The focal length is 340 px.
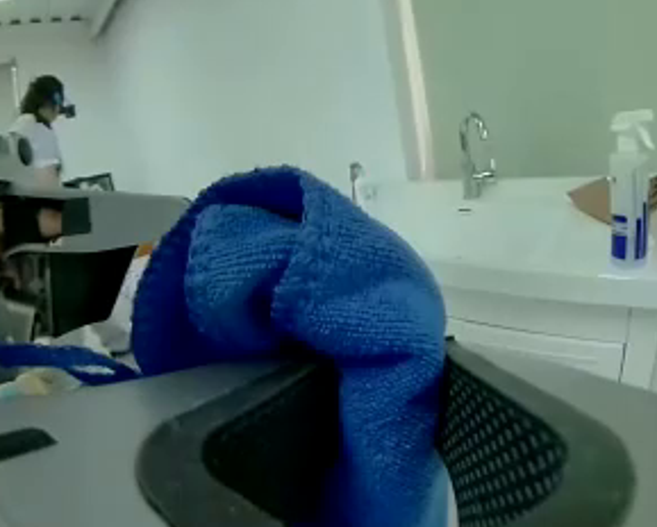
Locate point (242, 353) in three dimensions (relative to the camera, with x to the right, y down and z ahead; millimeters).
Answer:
(-25, 26, 102)

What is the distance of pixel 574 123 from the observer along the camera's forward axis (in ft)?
2.752

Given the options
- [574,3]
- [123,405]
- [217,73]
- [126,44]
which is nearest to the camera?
[123,405]

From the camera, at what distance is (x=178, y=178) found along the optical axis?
2573 millimetres

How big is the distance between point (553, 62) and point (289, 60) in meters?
1.089

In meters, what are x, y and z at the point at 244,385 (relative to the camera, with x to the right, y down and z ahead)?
(-0.020, 0.029, 0.083)

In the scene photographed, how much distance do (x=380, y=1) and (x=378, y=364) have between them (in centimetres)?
126.7

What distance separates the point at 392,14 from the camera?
3.259 ft

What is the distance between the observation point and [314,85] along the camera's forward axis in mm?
1299

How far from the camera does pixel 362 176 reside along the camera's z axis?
1213mm

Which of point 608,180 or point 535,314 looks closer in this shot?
point 535,314

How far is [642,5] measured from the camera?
1.759ft

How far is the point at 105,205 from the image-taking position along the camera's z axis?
176mm

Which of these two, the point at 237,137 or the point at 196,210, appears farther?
the point at 237,137

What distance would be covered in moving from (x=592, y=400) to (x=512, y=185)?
100.2 centimetres

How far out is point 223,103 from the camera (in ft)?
5.928

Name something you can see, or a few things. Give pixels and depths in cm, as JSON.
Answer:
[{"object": "blue cloth", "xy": [303, 287], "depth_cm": 8.8}]

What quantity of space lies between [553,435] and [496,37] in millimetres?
1228
